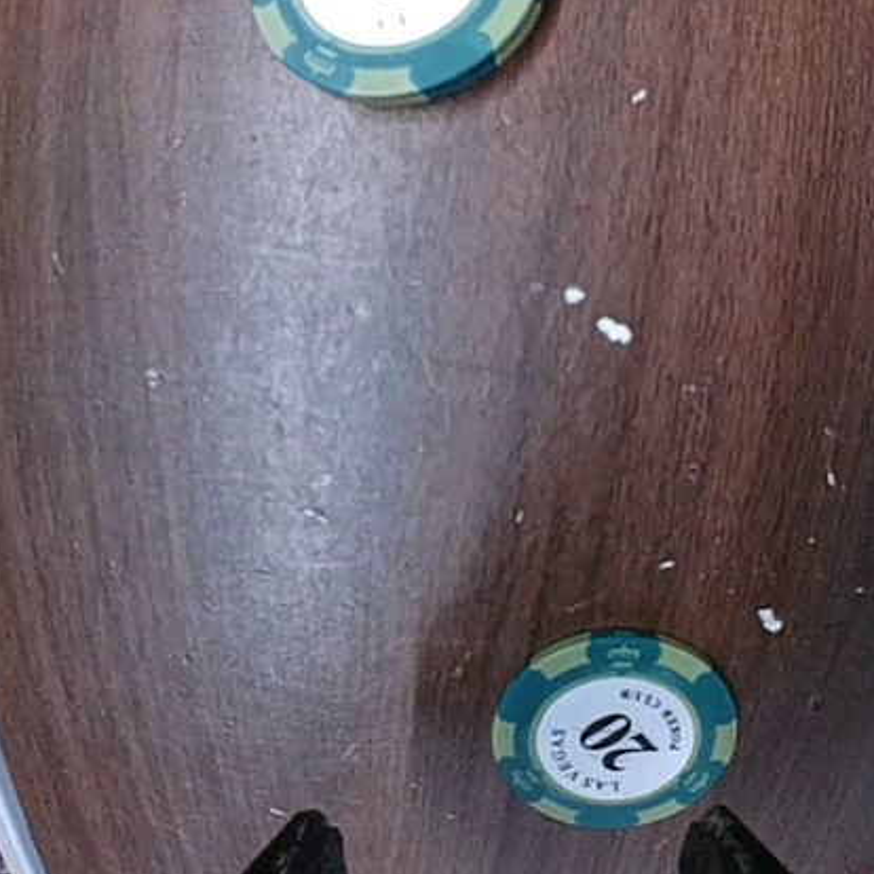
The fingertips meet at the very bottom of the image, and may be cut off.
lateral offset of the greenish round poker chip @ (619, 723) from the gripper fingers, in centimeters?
1.7 to the right

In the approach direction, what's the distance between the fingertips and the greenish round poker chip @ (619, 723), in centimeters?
2.0

